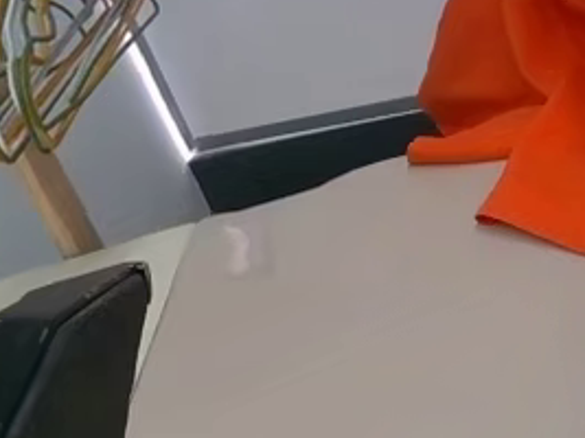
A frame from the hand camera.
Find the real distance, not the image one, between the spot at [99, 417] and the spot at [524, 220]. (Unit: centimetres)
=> Around 49.2 cm
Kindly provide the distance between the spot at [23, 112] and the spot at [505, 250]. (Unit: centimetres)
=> Around 34.0 cm
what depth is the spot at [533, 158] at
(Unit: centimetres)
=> Around 59.2 cm
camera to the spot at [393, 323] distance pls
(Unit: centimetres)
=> Around 52.2 cm
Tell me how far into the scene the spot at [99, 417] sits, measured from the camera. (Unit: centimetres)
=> Around 8.7 cm
